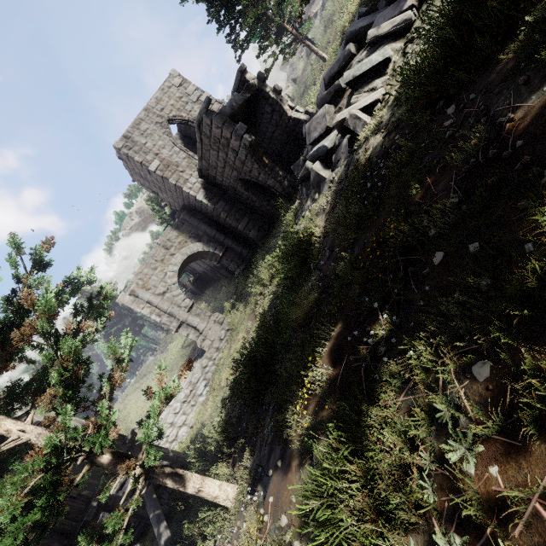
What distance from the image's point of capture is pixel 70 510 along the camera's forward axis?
6922mm

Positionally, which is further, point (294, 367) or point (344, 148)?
point (344, 148)

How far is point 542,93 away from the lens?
216 cm

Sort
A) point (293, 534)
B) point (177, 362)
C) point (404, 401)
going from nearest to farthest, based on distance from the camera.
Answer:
point (404, 401) < point (293, 534) < point (177, 362)

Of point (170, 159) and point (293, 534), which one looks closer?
point (293, 534)

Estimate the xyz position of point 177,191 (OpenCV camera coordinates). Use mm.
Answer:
(-5768, -4896, 16406)

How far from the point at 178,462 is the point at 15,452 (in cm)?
743

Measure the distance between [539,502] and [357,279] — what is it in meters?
2.38

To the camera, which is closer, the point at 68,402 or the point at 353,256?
the point at 353,256

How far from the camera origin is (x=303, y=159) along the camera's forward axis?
9.79 m

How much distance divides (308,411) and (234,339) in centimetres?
1006

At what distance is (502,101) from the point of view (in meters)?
2.58

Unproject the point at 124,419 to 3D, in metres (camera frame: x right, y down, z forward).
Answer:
(-11.47, 11.34, 21.16)

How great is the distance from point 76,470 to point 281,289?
8202mm

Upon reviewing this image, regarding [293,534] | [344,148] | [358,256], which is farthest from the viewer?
[344,148]

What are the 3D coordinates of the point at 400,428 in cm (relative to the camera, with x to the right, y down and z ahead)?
(102, 124, 218)

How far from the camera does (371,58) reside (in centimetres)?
610

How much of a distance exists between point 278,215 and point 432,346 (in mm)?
13506

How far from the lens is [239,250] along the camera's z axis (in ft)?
60.1

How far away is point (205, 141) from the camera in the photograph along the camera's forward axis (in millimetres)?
12000

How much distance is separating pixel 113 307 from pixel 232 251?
101 ft

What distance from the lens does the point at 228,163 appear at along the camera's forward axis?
1275cm

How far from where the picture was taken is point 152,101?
15.6 meters
